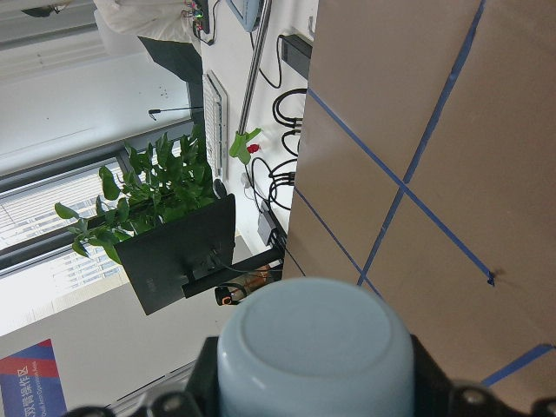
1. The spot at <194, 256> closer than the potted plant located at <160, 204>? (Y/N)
Y
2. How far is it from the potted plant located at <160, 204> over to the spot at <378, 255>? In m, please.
2.595 metres
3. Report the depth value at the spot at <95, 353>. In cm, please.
233.8 centimetres
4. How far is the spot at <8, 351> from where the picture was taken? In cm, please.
232.9 centimetres
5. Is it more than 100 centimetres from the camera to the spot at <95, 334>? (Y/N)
Y
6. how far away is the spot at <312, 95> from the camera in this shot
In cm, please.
65.1 centimetres
